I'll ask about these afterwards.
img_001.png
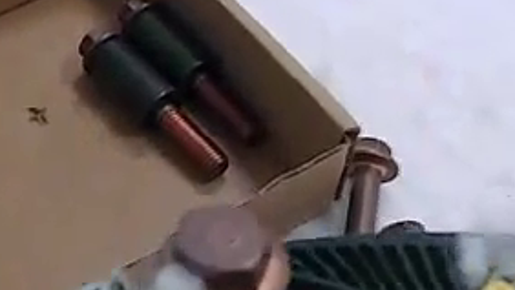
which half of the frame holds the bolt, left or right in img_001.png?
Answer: Left
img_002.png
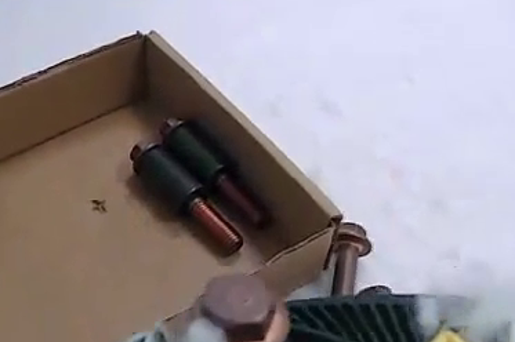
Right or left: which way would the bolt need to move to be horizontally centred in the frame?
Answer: Right
